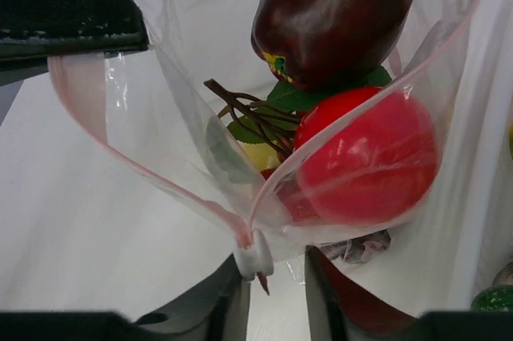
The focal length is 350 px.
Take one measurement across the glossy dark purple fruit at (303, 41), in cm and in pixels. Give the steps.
Real size ~ 7.2 cm
Edges: (251, 41), (396, 41)
Apparent size = 396 - 251 = 145 px
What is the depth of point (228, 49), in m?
0.455
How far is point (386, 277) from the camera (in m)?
0.326
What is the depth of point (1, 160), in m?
0.547
